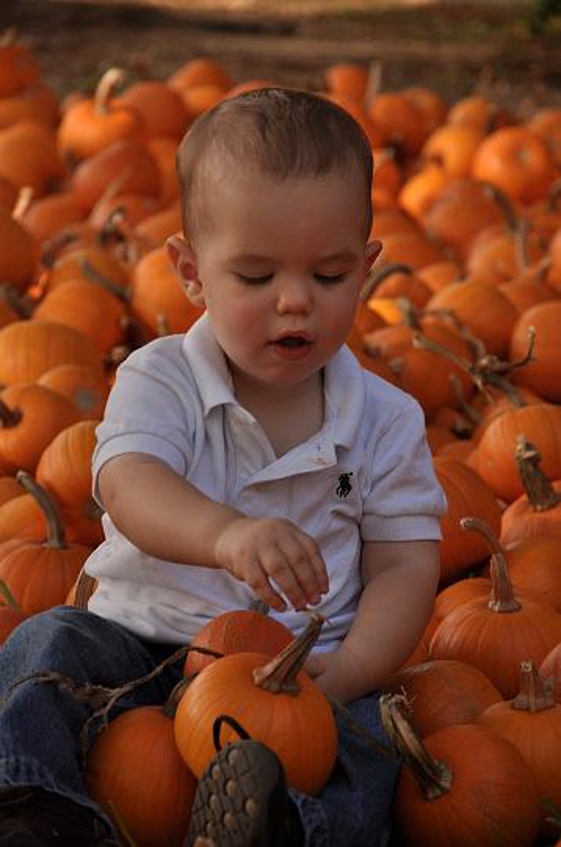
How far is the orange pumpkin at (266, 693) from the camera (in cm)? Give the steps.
Edge pixels: (311, 614), (311, 794)
Physical size ~ 24.1 cm
Apparent size = 794 - 614 = 180 px
Focal length ~ 1560 px
Distance from the camera = focal length * physical size / apparent size = 1560 * 24.1 / 180 = 208.9 cm
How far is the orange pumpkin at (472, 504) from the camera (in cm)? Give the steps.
Edge pixels: (443, 457), (450, 581)
Physical size ~ 26.9 cm
Apparent size = sqrt((450 - 443)**2 + (581 - 457)**2) = 124 px
Distance from the camera = focal length * physical size / apparent size = 1560 * 26.9 / 124 = 338.4 cm
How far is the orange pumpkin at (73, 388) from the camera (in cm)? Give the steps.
Edge pixels: (37, 382), (107, 382)
Physical size ~ 16.9 cm
Apparent size = 107 - 37 = 70 px
Distance from the camera = focal length * physical size / apparent size = 1560 * 16.9 / 70 = 376.6 cm
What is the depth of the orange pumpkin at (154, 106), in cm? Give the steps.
Edge pixels: (134, 84), (180, 138)
Physical size ~ 30.6 cm
Apparent size = sqrt((180 - 134)**2 + (138 - 84)**2) = 71 px
Distance from the camera = focal length * physical size / apparent size = 1560 * 30.6 / 71 = 672.3 cm
